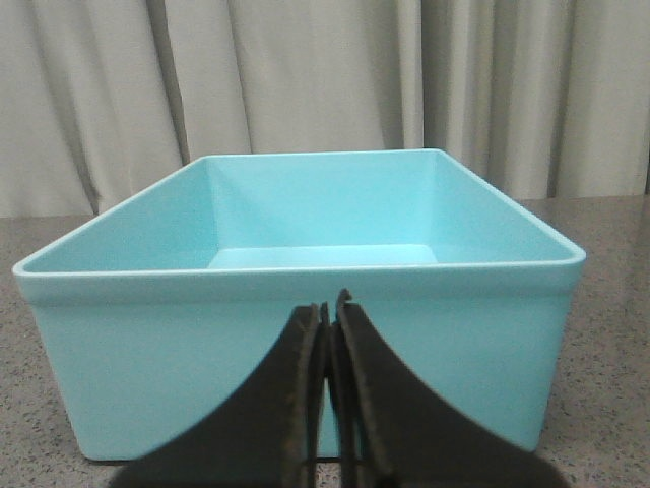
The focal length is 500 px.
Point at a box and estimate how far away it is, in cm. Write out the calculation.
Location: (160, 300)
Endpoints: (32, 310), (570, 297)
Size in the image = √((570 - 32)² + (310 - 297)²) = 538 px
True size ≈ 22.0 cm
Depth = focal length × true size / size in the image = 500 × 22.0 / 538 = 20.4 cm
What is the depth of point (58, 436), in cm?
26.2
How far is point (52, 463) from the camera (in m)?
0.243
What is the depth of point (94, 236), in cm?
28.3
